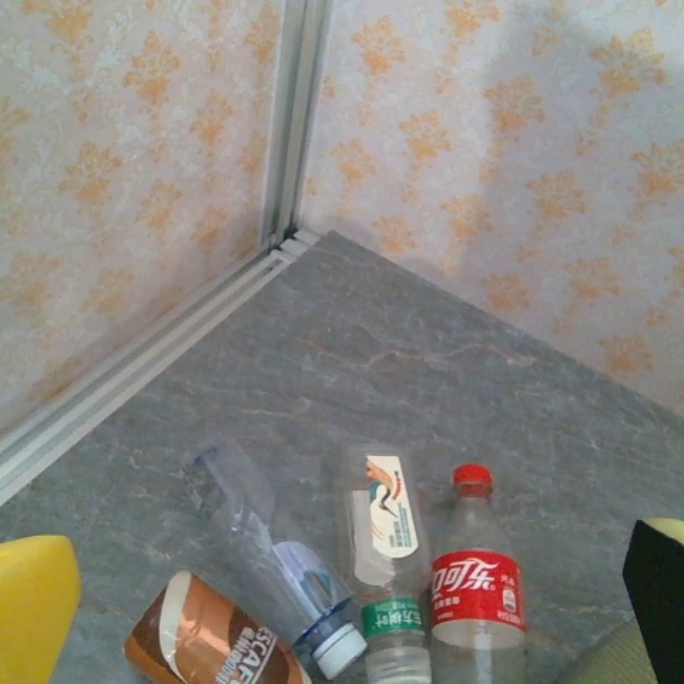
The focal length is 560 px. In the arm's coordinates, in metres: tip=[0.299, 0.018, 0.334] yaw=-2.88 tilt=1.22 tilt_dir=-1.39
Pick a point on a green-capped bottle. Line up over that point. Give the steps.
Green-capped bottle: pixel (386, 562)
Where the gripper would land: below the image
Error right in the image ~ 0.086 m
Error up in the image ~ 0.113 m
Image right, in the arm's axes = (cos(yaw), sin(yaw)) = (cos(-2.88), sin(-2.88)) = (-0.966, -0.259)
Image up, in the arm's axes = (-sin(yaw), cos(yaw)) = (0.259, -0.966)
Move = error right * image right + error up * image up = 0.086 * (-0.966, -0.259) + 0.113 * (0.259, -0.966) = (-0.054, -0.131) m
New position = tip + move = (0.299, 0.018) + (-0.054, -0.131) = (0.245, -0.113) m
Length of the move = sqrt((-0.054)**2 + (-0.131)**2) = 0.142 m
Lined up to begin with (within 0.02 m)? 0.142 >= 0.02, so no
